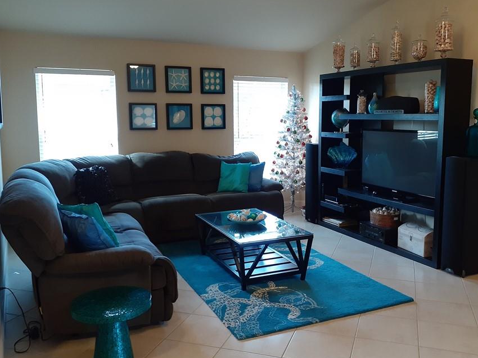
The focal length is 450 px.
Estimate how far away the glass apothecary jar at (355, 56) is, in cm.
563.9
